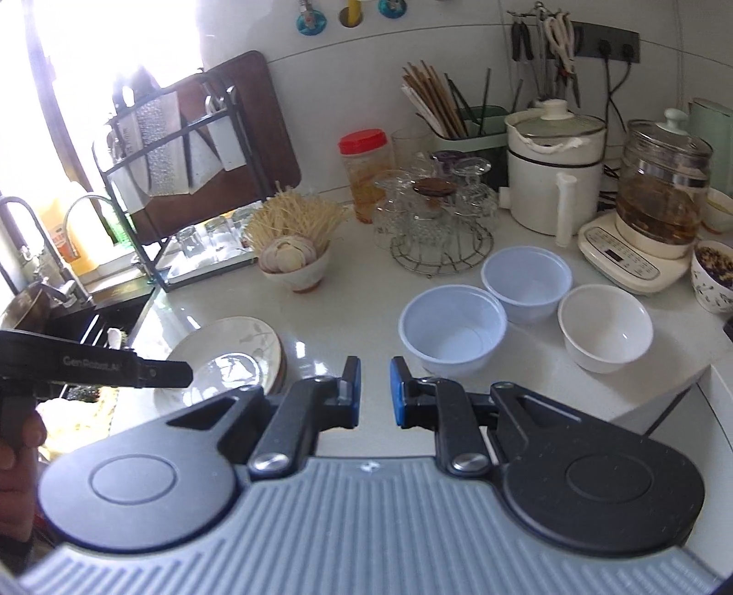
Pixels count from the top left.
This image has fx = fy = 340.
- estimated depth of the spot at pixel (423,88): 51.5 cm.
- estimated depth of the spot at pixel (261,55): 52.4 cm.
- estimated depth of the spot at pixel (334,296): 51.7 cm.
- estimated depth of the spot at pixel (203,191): 60.6 cm.
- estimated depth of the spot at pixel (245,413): 7.4 cm.
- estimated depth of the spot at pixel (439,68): 57.9 cm.
